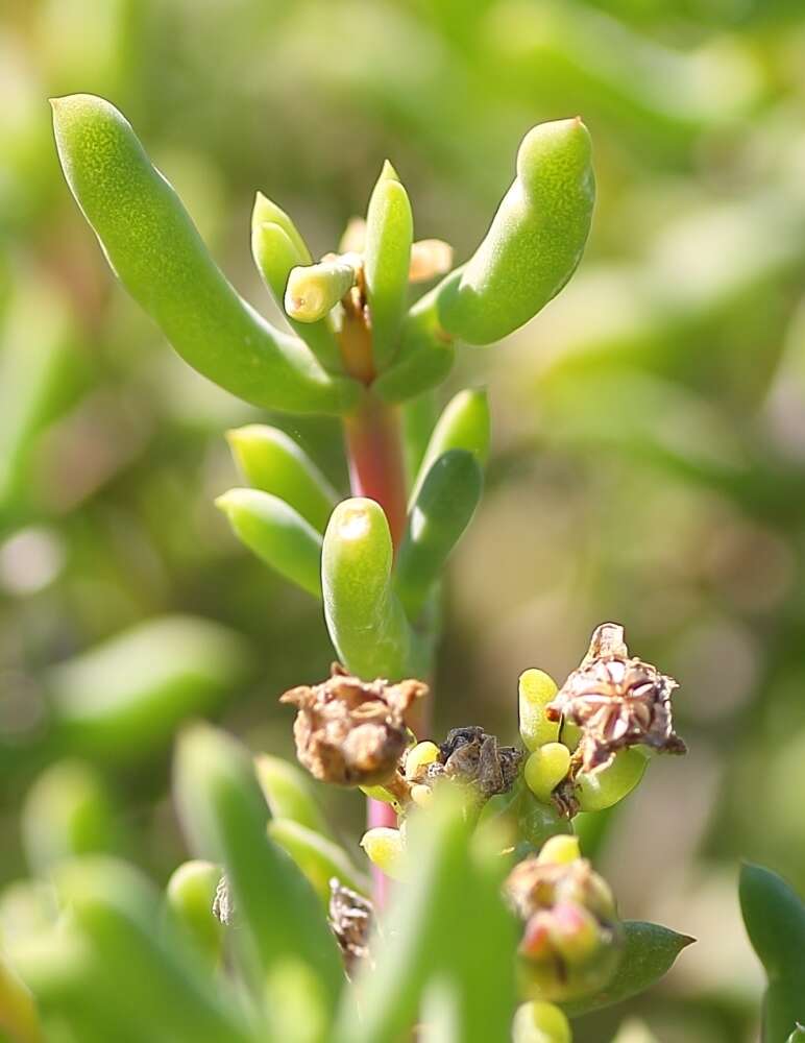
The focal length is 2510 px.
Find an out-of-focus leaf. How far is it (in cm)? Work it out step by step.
Pixel: (252, 860)
Endpoints: (188, 731), (327, 1009)
Apparent span = √((327 − 188)² + (1009 − 731)²) = 311 px
Actual span ≈ 1.4 cm
Distance = focal length × actual span / apparent span = 2510 × 1.4 / 311 = 11.3 cm
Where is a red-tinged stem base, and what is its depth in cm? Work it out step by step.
Pixel: (390, 495)
Endpoints: (369, 391), (382, 904)
Apparent span = √((382 − 369)² + (904 − 391)²) = 513 px
Actual span ≈ 2.9 cm
Distance = focal length × actual span / apparent span = 2510 × 2.9 / 513 = 14.2 cm
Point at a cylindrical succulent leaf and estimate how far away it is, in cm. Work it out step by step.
Pixel: (180, 269)
Endpoints: (52, 103), (299, 410)
Apparent span = √((299 − 52)² + (410 − 103)²) = 394 px
Actual span ≈ 2.1 cm
Distance = focal length × actual span / apparent span = 2510 × 2.1 / 394 = 13.4 cm
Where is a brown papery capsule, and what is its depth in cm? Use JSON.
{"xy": [351, 727], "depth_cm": 12.2}
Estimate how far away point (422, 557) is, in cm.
13.7
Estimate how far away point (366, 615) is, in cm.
12.9
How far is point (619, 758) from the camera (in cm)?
12.5
